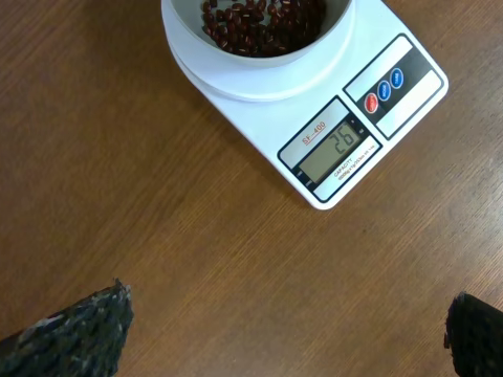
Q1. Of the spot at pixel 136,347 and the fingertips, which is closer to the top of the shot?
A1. the fingertips

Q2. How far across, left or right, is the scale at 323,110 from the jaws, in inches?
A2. 0.9 right

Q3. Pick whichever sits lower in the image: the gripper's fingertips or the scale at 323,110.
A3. the gripper's fingertips

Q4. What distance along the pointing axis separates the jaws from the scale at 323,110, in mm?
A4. 197

